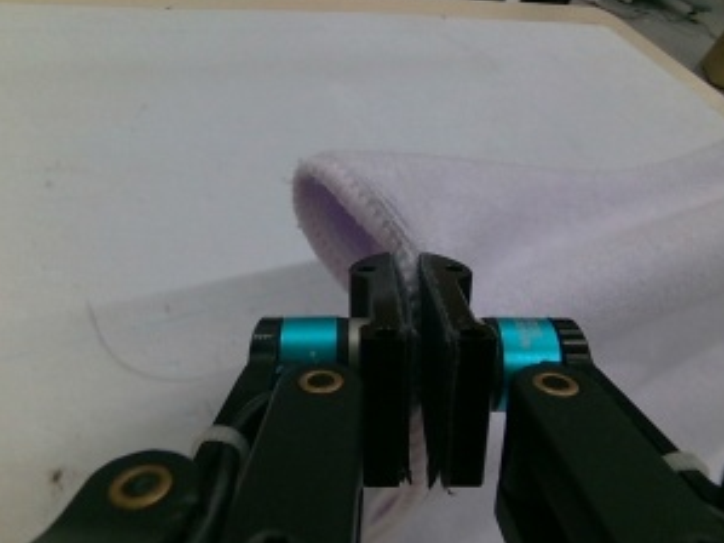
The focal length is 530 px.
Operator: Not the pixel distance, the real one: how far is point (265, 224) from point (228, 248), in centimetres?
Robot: 2.0 centimetres.
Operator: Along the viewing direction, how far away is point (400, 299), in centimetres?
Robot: 9.7 centimetres.
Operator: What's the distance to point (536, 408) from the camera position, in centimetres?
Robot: 6.7 centimetres.
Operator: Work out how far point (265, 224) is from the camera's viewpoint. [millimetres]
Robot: 210 millimetres.
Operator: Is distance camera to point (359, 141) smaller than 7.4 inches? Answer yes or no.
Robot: No.
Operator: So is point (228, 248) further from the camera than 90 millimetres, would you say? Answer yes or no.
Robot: Yes.
